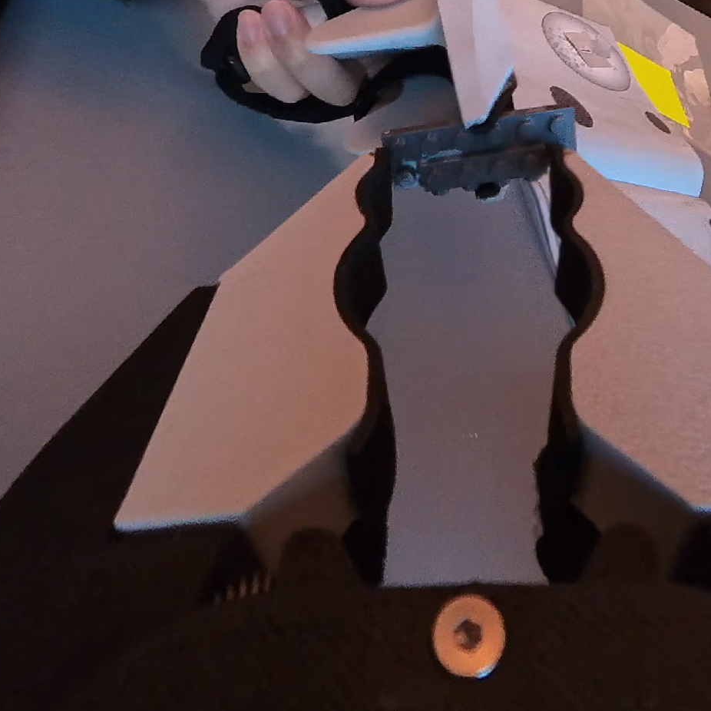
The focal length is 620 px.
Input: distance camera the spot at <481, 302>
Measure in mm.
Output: 278
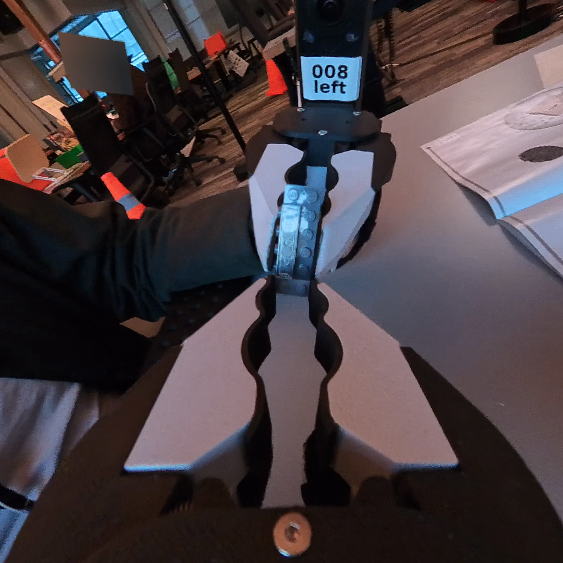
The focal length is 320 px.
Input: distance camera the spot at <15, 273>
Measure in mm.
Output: 333
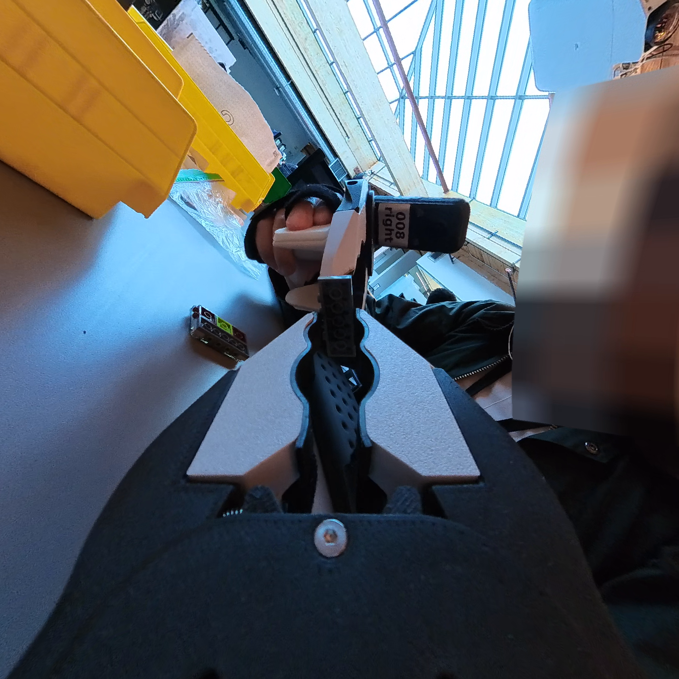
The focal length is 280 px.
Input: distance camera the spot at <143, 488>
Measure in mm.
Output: 62
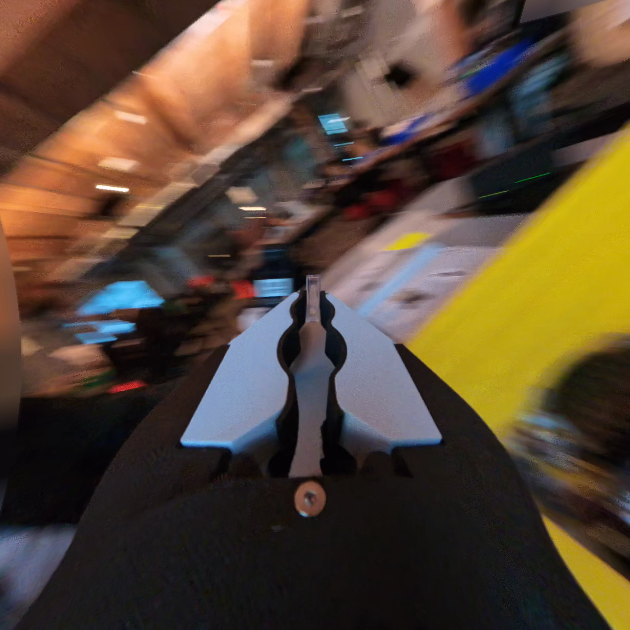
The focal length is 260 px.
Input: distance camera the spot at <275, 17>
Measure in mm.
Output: 3704
